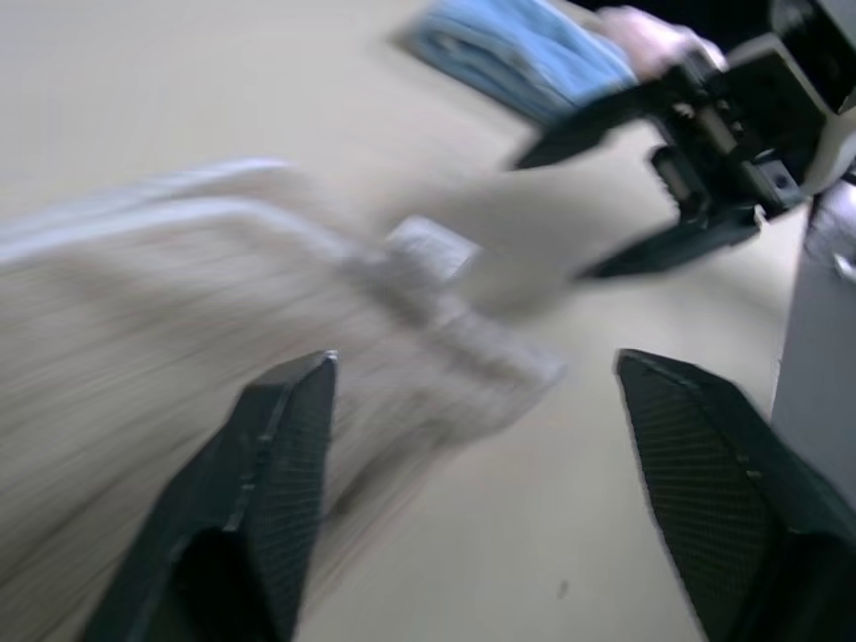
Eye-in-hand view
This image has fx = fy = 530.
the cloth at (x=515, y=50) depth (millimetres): 365
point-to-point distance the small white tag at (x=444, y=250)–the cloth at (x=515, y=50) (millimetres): 205
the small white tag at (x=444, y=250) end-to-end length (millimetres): 35
